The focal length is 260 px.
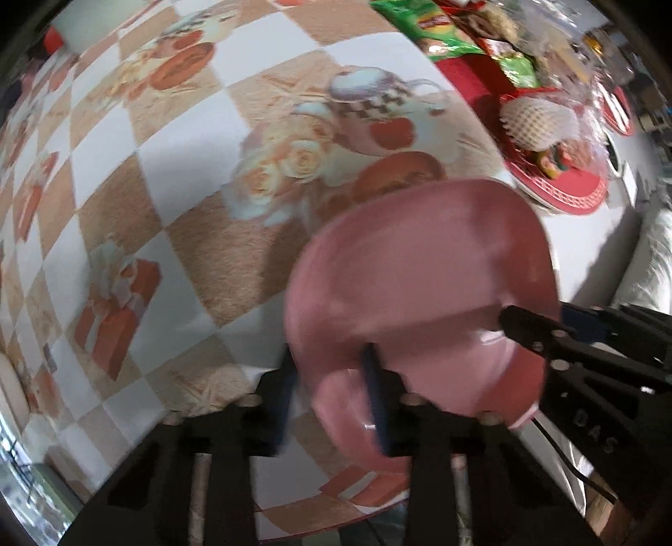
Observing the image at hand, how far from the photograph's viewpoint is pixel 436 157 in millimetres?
104

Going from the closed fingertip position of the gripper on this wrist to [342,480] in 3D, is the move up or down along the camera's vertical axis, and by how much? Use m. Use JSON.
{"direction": "down", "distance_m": 0.075}

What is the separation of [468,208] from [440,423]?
0.094 m

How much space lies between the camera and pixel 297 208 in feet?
0.331

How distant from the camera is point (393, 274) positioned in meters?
0.114

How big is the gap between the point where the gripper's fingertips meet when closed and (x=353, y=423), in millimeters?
39

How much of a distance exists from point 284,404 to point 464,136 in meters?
0.146

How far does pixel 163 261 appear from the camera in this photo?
0.321ft

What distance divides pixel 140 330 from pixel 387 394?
0.373ft

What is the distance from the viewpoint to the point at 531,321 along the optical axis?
0.309 feet

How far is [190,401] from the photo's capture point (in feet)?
0.344

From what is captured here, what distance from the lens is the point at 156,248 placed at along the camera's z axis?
3.81 inches

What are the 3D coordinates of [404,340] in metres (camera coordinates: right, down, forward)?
(0.036, 0.026, 0.119)

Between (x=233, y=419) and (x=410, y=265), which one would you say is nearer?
(x=233, y=419)

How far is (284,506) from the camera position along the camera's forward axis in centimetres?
11.5

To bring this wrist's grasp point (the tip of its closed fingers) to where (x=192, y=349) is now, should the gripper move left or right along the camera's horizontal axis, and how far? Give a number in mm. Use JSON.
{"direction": "left", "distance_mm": 62}

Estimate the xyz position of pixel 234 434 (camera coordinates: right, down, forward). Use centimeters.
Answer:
(-2.7, 4.2, 6.0)

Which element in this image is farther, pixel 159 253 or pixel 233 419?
pixel 159 253

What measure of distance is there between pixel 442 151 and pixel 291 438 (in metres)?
0.157

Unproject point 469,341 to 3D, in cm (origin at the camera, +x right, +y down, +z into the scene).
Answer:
(7.4, 2.9, 12.1)

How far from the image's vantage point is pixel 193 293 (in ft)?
0.330

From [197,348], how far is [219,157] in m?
0.085

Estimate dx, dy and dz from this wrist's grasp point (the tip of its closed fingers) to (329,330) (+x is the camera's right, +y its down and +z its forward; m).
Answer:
(0.000, -0.015, -0.018)

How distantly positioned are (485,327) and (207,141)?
0.167m

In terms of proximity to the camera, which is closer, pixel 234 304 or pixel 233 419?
pixel 233 419
